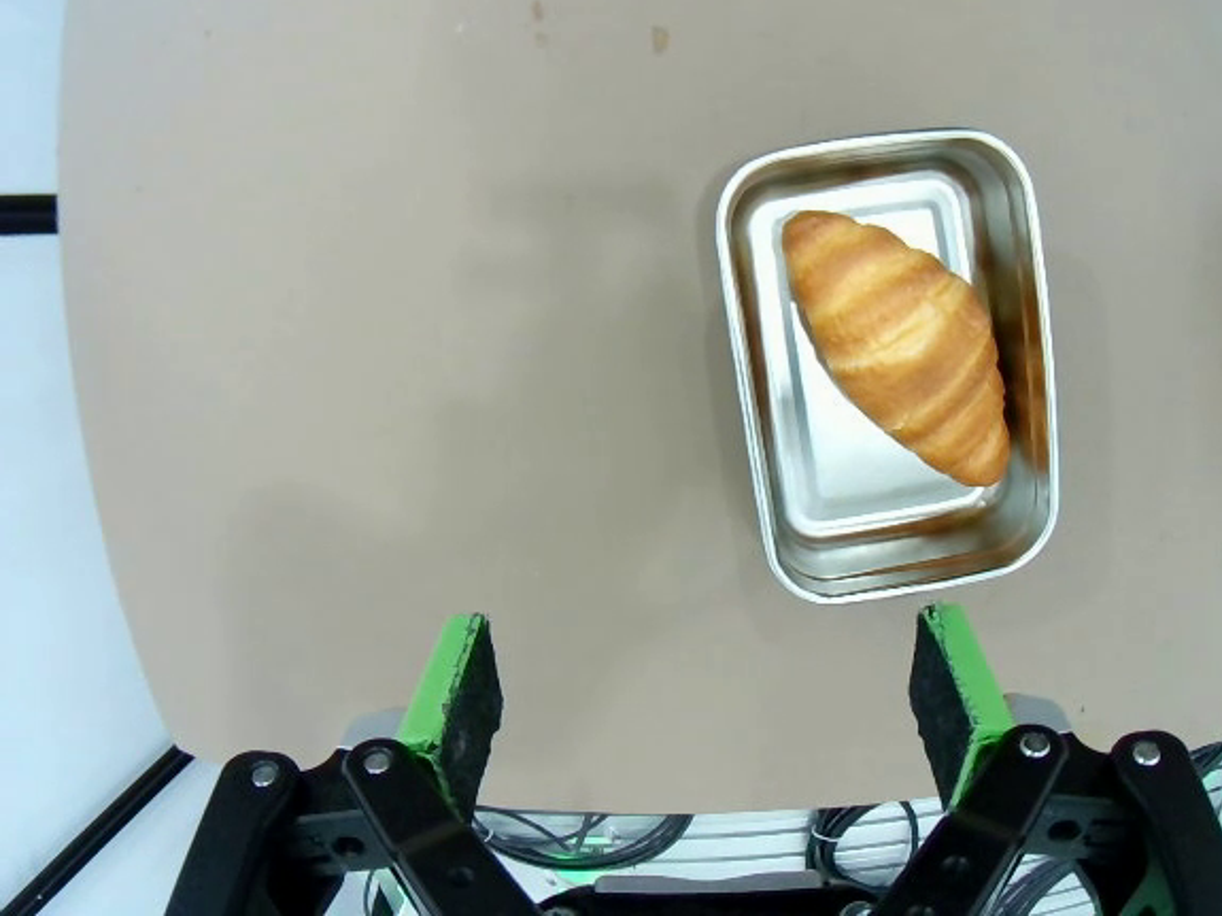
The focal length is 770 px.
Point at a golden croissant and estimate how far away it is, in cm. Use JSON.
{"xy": [900, 330], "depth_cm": 29.3}
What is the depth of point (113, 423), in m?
0.376
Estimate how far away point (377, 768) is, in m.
0.090
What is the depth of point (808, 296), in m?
0.308
